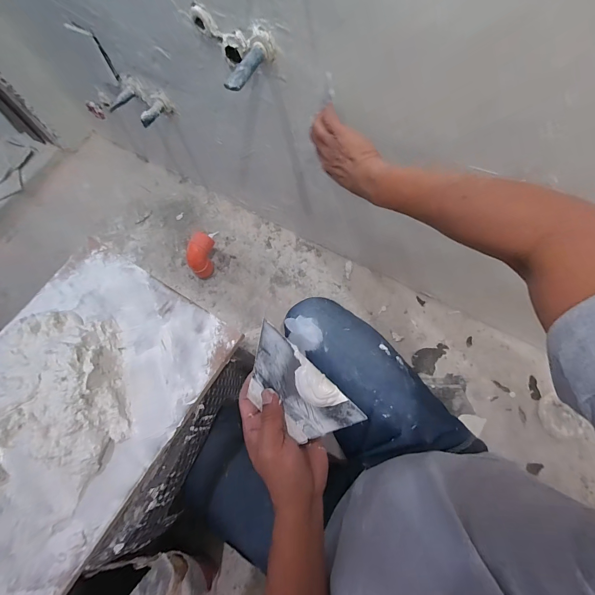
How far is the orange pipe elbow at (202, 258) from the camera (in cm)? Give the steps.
Opposite edges: (201, 232), (201, 279)
Actual span ≈ 14.4 cm
Span in the image = 279 - 232 = 47 px
Focal length ≈ 300 px
Depth = focal length · actual span / span in the image = 300 · 14.4 / 47 = 91.9 cm
